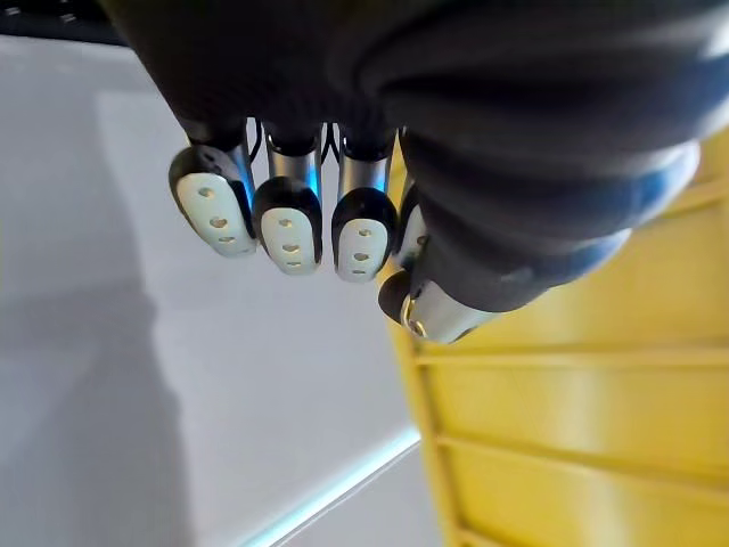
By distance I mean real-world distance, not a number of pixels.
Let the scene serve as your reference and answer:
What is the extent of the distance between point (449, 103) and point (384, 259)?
76 millimetres

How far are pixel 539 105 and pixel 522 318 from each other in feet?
0.314

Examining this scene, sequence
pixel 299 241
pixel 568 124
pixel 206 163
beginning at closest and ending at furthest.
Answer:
pixel 568 124
pixel 206 163
pixel 299 241

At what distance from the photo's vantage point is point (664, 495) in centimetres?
10.6

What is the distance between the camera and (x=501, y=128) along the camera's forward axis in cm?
4.6

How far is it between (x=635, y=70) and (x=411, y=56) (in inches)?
1.12

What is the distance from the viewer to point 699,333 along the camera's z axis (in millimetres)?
98

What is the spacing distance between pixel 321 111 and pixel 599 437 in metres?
0.130

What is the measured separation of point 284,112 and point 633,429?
5.27 inches

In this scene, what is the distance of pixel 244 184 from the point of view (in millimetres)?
99

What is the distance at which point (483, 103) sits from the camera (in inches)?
1.76

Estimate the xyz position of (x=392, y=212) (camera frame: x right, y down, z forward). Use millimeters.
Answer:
(5, -21, 100)

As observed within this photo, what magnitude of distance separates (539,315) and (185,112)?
118 millimetres

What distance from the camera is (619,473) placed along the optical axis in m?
0.112

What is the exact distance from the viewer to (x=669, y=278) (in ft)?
0.326

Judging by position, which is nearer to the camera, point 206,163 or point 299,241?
point 206,163

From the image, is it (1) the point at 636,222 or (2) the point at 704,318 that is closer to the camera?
(1) the point at 636,222

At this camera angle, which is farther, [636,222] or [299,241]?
[299,241]

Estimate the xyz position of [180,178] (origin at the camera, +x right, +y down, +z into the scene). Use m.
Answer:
(-0.050, -0.027, 0.089)

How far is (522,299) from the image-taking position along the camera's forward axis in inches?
2.93

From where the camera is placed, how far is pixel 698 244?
11.4cm

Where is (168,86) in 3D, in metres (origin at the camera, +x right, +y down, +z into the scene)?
(-0.036, -0.035, 0.061)

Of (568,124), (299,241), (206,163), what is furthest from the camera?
(299,241)
